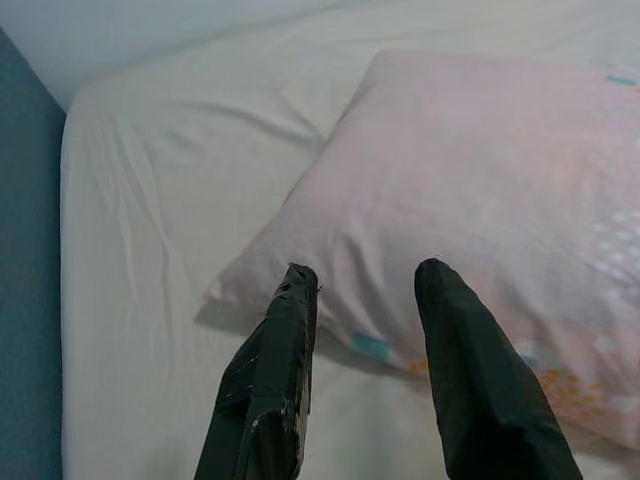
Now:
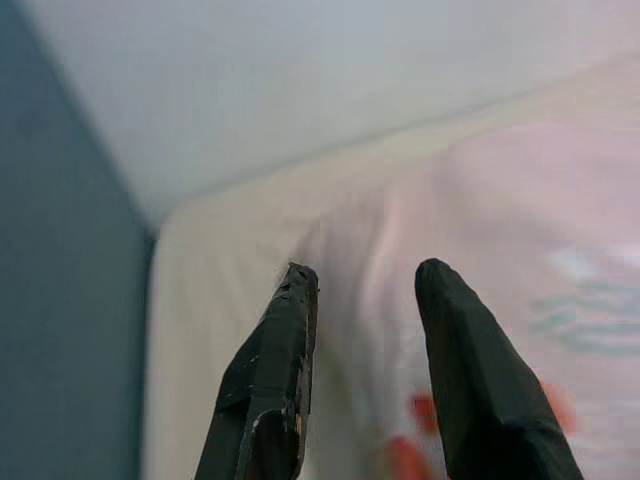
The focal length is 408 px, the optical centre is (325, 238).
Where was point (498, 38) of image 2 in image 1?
out of view
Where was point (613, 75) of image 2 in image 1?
out of view
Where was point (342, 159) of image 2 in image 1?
[262, 39]
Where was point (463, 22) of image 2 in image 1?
out of view
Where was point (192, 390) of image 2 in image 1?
[105, 258]
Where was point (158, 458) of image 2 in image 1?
[76, 310]
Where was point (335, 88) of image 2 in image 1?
out of view
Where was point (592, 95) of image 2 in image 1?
out of view
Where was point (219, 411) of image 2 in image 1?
on the gripper
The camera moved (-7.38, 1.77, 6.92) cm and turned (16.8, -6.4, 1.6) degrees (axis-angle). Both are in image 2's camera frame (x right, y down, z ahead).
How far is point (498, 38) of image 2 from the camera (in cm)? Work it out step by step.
Same point in image 1: out of view, so can't triangulate
Depth by eye: about 83.4 cm
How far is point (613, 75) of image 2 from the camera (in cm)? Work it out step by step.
Same point in image 1: out of view, so can't triangulate
Depth by eye: about 88.6 cm
